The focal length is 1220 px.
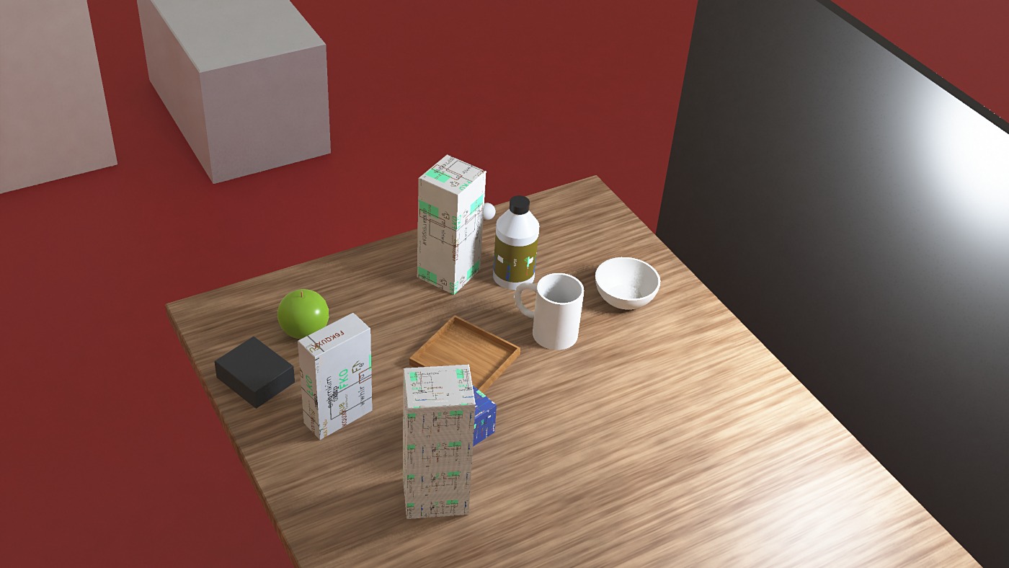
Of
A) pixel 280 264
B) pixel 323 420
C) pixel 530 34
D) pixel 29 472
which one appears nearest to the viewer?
pixel 323 420

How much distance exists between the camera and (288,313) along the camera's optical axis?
1728 mm

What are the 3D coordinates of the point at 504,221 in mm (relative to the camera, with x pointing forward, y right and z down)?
(1818, -1, -93)

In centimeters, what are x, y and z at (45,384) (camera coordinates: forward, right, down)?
(286.5, -108.0, 23.7)

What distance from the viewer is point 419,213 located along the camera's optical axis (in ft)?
5.90

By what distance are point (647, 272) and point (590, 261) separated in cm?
10.4

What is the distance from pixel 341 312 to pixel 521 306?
0.27 m

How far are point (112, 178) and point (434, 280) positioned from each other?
1915 mm

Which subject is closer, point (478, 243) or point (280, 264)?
point (478, 243)

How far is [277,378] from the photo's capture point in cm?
166.8

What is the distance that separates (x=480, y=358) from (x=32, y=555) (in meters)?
1.29

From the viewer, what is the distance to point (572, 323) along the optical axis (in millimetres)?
1758

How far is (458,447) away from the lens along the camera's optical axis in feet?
4.80

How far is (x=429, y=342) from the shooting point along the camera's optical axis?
69.48 inches

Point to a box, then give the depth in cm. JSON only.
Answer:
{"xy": [336, 375], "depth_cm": 157.5}

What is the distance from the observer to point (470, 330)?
180.1 centimetres

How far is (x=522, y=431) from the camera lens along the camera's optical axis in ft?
5.46

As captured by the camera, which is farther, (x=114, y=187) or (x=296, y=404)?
(x=114, y=187)
